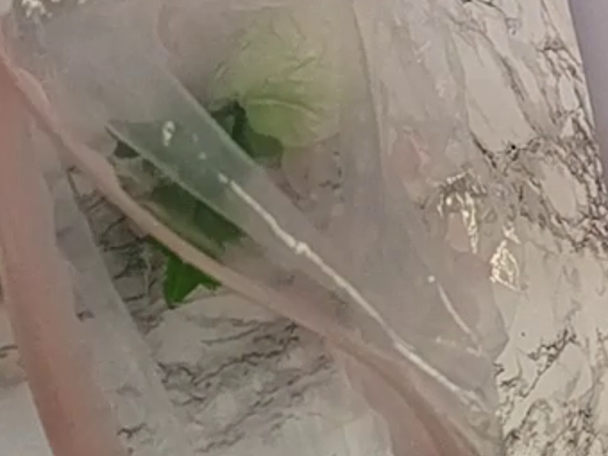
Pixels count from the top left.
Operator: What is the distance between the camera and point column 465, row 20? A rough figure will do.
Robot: Looks like 0.41 m.
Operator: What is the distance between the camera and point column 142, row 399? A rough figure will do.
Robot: Looks like 0.20 m.
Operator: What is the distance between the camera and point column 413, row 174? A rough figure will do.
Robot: Looks like 0.33 m.
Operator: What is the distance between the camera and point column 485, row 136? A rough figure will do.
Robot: Looks like 0.40 m.
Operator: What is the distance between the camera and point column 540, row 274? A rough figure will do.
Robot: Looks like 0.43 m.
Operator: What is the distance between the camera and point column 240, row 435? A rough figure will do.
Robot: Looks like 0.22 m.
